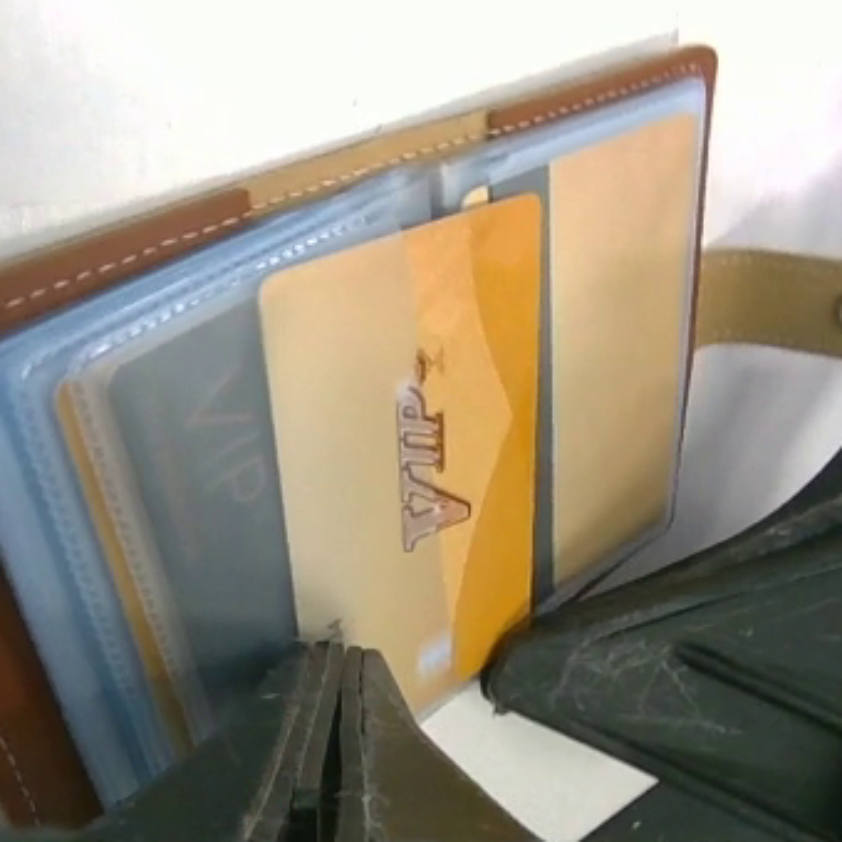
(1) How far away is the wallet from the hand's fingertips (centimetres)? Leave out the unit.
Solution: 4.0
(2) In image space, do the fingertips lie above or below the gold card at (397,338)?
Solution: below
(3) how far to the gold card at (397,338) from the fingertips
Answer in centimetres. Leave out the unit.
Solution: 4.7
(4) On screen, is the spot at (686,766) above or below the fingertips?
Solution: below
